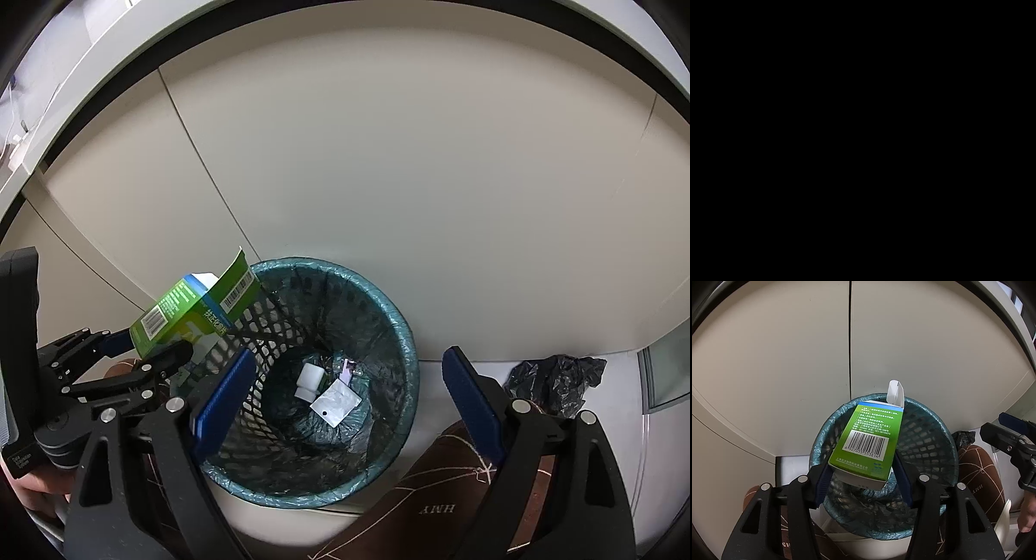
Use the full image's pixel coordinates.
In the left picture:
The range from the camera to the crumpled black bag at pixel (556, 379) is 486 mm.
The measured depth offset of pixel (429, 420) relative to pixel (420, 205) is 330 mm.
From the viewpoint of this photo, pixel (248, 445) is 284 mm away.
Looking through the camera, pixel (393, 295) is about 348 mm away.
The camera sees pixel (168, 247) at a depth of 326 mm.
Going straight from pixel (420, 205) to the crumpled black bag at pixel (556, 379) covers 618 mm.
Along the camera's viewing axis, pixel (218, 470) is 190 mm out.
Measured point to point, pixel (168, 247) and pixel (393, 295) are 336 mm apart.
